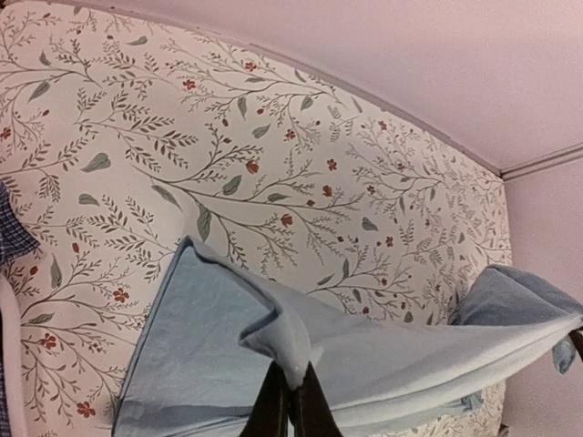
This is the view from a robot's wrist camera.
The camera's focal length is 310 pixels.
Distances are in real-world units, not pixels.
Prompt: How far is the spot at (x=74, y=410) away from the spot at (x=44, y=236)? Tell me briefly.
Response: Somewhere around 17.3 centimeters.

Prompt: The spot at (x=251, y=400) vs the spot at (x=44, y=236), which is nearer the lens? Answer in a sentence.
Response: The spot at (x=44, y=236) is the nearer one.

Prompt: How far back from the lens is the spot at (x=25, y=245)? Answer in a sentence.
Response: It's roughly 22.1 centimeters from the lens.

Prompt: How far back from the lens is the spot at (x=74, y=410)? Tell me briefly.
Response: About 20.9 centimeters.

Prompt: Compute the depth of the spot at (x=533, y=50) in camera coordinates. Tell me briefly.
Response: Roughly 32.5 centimeters from the viewpoint.

